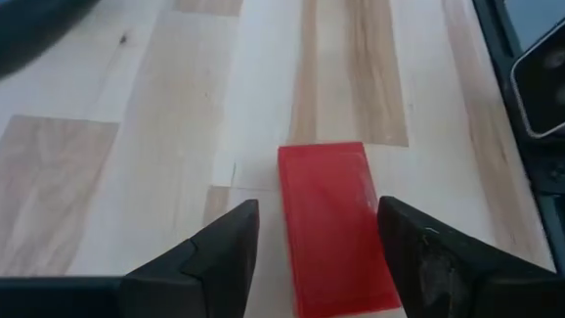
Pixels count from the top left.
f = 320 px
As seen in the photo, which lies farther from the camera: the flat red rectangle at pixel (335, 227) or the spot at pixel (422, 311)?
the flat red rectangle at pixel (335, 227)
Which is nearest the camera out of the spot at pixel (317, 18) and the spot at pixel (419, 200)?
the spot at pixel (419, 200)
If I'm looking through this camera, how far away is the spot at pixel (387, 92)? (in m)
0.159 metres
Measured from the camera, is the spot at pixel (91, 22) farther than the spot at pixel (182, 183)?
yes
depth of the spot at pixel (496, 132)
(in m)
0.152 metres
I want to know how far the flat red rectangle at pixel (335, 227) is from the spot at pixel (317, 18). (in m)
0.126 metres
